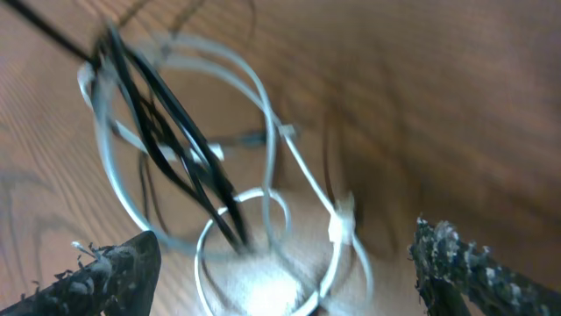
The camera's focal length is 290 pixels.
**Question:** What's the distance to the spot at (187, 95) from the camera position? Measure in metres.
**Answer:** 0.256 metres

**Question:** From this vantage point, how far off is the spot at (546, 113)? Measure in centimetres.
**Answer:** 15.3 centimetres

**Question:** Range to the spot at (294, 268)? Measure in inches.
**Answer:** 7.1 inches

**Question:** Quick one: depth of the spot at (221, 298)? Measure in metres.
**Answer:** 0.191 metres

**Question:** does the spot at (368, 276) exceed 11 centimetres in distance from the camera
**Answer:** yes

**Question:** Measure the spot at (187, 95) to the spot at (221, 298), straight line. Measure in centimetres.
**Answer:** 17.0 centimetres

